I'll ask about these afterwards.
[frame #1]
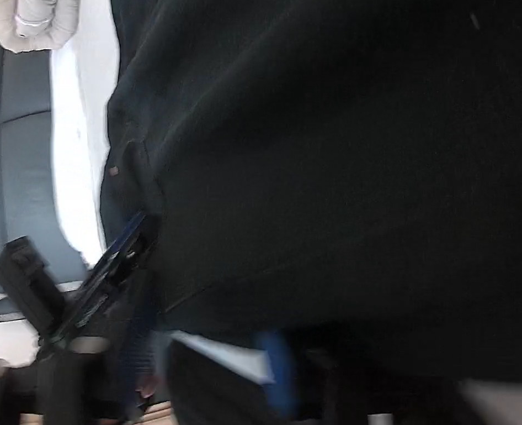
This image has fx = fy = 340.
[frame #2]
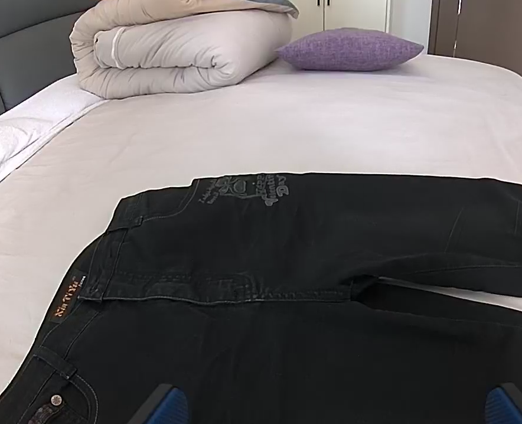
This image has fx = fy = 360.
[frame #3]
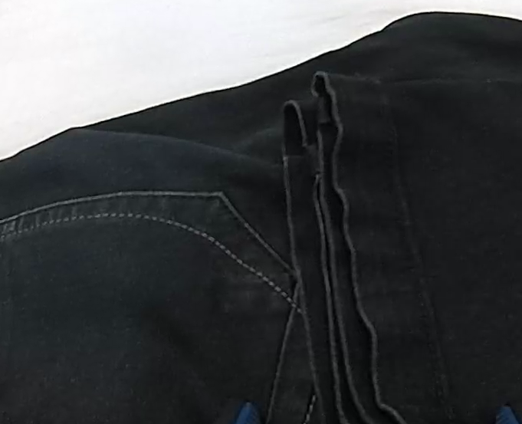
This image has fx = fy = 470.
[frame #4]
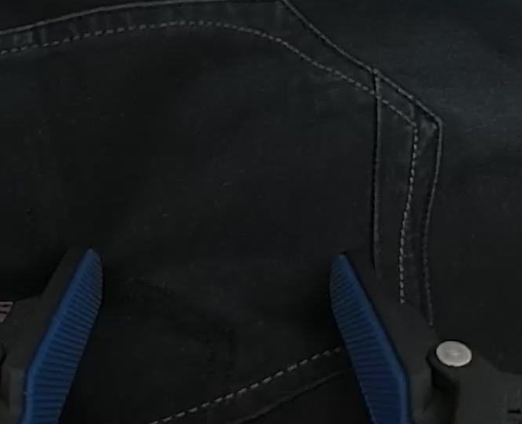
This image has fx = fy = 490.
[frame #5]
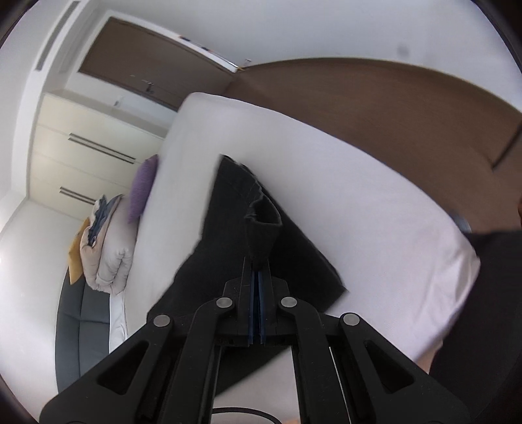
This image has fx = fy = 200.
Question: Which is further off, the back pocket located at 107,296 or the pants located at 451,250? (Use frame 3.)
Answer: back pocket

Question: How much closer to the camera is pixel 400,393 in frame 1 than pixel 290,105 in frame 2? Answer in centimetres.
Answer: 83.3

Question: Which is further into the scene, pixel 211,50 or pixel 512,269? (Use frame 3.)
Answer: pixel 211,50

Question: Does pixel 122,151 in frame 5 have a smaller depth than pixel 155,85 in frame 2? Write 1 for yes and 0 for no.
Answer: 0

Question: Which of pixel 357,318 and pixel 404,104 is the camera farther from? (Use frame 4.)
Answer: pixel 404,104

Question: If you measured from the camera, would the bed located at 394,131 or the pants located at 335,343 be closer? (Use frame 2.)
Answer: pants

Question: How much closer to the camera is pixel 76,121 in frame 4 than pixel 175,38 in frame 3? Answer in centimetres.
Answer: 16.5

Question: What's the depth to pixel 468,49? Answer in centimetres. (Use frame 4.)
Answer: 17.2

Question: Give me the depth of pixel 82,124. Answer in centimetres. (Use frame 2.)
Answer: 116.0

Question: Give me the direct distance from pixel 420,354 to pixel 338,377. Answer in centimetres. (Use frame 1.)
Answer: 2.5

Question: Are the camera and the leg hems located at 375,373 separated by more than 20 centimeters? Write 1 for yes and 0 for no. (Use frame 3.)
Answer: 0

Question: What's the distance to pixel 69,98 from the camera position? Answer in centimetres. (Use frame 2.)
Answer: 138.5

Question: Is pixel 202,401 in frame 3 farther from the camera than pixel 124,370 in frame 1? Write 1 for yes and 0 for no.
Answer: 1

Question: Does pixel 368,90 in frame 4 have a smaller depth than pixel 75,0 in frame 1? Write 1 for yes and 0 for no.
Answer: 1

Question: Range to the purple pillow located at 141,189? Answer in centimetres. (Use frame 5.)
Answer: 119.0

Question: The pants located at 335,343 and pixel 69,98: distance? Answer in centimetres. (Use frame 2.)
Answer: 155.5

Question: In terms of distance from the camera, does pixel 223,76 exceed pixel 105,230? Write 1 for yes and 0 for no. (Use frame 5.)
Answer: 1

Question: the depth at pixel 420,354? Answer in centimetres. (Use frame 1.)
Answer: 8.2

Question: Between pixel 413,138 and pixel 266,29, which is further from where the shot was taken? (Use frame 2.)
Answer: pixel 266,29

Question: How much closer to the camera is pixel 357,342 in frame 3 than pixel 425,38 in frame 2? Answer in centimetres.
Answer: 280.2

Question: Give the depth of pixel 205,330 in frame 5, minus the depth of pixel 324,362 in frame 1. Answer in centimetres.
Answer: -2.3

